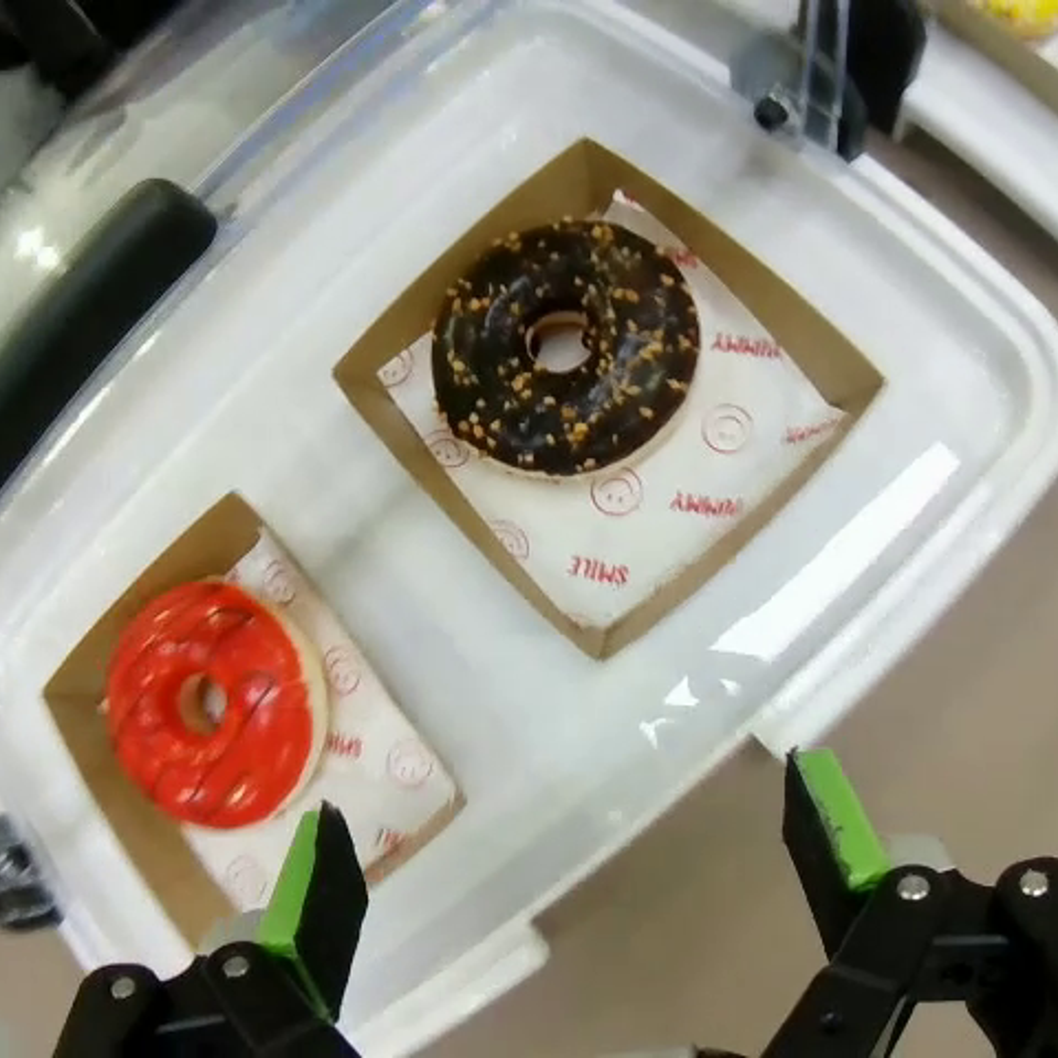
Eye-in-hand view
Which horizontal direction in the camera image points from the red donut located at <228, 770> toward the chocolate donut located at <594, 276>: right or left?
right

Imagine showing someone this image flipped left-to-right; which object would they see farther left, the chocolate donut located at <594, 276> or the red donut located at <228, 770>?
the chocolate donut

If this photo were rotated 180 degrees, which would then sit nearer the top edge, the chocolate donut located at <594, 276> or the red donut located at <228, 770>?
the red donut

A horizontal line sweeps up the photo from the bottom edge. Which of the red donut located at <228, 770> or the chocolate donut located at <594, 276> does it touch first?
the red donut

